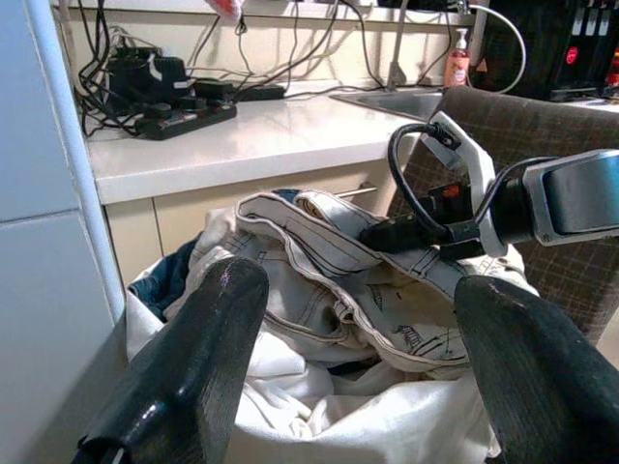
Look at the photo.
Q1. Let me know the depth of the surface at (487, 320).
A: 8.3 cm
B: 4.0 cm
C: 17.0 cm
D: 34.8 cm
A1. A

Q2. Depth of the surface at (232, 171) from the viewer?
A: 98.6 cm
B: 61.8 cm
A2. B

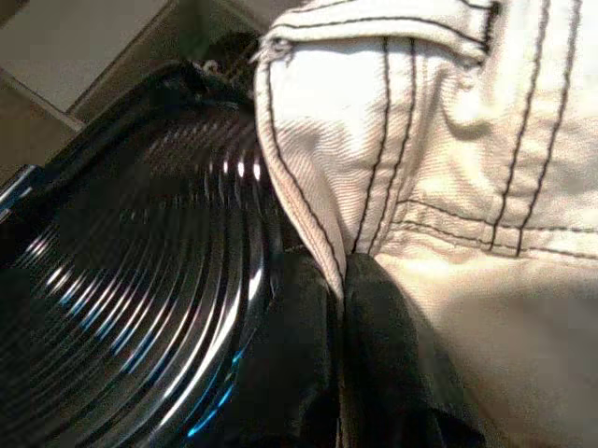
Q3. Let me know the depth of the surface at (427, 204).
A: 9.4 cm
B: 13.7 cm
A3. A

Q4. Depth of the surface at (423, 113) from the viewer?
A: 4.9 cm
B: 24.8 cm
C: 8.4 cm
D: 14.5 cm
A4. C

